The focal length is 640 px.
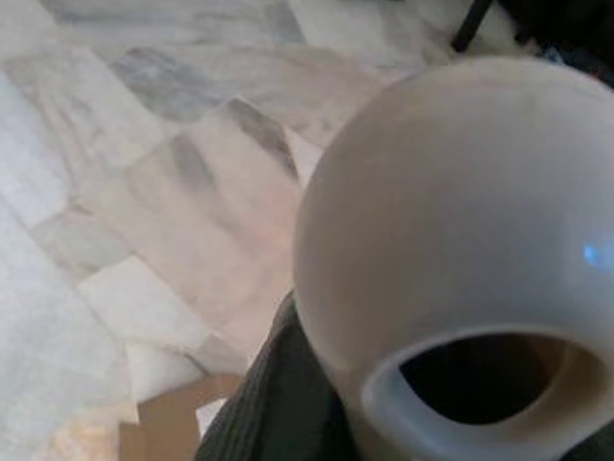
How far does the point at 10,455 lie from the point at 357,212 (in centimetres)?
87.9

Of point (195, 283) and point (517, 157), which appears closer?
point (517, 157)

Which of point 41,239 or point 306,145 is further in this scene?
point 306,145

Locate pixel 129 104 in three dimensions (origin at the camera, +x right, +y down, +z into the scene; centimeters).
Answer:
(-32.5, -23.3, 124.6)

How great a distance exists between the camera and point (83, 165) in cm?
112.5

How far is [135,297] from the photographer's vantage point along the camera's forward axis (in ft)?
3.263

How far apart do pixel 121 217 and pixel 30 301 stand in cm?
20.0

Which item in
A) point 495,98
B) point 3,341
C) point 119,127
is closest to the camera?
point 495,98

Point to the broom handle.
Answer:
(494, 347)

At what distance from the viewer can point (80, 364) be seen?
91.2cm

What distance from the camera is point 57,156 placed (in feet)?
3.682

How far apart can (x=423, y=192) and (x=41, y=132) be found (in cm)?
117.1

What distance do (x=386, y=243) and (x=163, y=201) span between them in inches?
41.65

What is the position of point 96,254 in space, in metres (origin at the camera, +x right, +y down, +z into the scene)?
(-0.319, 0.039, 1.022)

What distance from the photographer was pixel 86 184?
3.614ft

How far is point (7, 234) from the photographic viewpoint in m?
1.007

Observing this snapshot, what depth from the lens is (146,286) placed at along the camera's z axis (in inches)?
39.78

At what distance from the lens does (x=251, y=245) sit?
1113 mm
